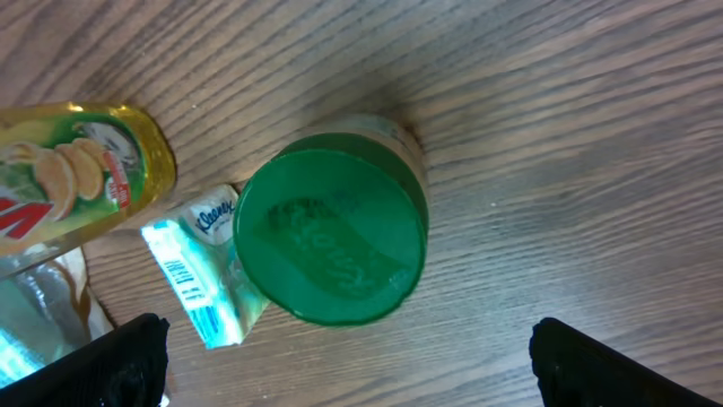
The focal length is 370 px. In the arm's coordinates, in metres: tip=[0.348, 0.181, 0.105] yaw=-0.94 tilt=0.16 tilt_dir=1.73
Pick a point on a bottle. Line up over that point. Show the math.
Bottle: pixel (88, 169)
Where the gripper would land: (371, 275)
Error right in the image: about -0.131 m
Error up in the image: about 0.022 m
Image right, in the arm's axes = (cos(yaw), sin(yaw)) = (cos(-0.94), sin(-0.94)) = (0.590, -0.808)
Image up, in the arm's axes = (-sin(yaw), cos(yaw)) = (0.808, 0.590)
Move = error right * image right + error up * image up = -0.131 * (0.590, -0.808) + 0.022 * (0.808, 0.590) = (-0.060, 0.119) m
Target = tip + move = (0.348, 0.181) + (-0.060, 0.119) = (0.288, 0.300) m
Distance to move = sqrt((-0.060)^2 + 0.119^2) = 0.133 m
Lined up before moving (within 0.02 m)? 0.133 >= 0.02, so no
